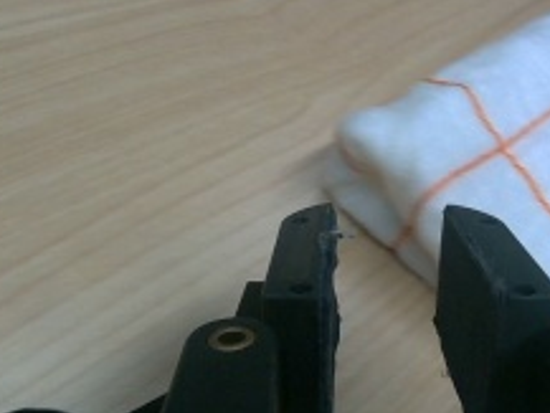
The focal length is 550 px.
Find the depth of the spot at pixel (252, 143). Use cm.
Approximately 17.8 cm.

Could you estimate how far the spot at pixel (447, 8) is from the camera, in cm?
23.5 cm, roughly.

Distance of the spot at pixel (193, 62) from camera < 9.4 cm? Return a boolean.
false

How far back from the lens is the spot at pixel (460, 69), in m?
Roughly 0.163 m from the viewpoint.

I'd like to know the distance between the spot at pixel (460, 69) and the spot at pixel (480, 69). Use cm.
That's roughly 0.6 cm.

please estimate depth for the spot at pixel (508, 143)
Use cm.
Maybe 15.1 cm.

